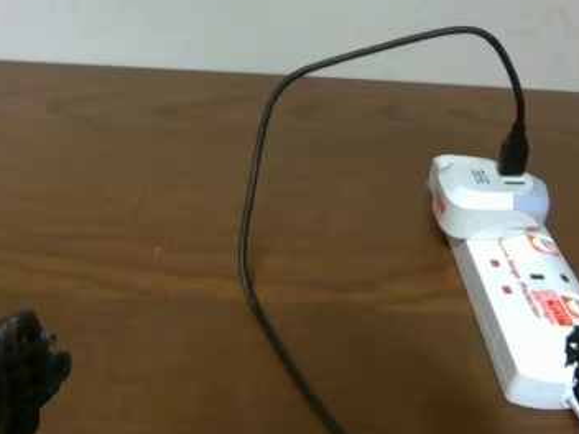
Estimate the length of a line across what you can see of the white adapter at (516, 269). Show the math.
True size ≈ 16.1 cm
Edges: (473, 159), (570, 405)
Size in pixels = sqrt((570 - 473)^2 + (405 - 159)^2) = 264 px
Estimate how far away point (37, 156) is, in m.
0.44
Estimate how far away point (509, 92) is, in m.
0.59
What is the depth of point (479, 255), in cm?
33.0
